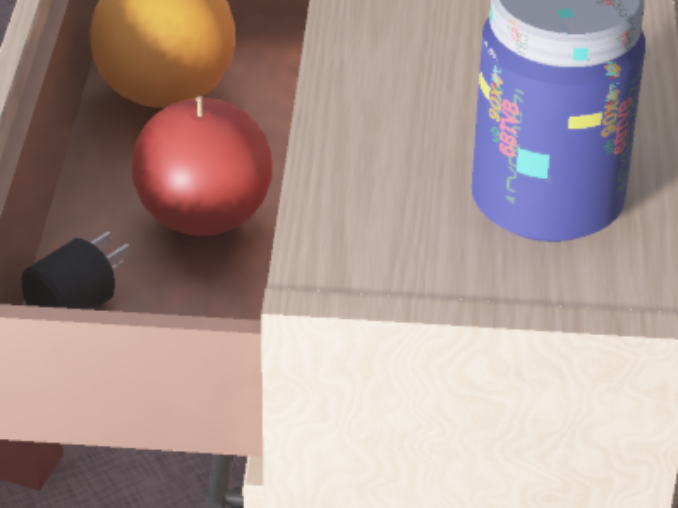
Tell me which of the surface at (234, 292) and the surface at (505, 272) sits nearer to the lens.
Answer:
the surface at (505, 272)
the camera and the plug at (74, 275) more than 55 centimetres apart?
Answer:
yep
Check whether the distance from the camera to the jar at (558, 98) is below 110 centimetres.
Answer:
yep
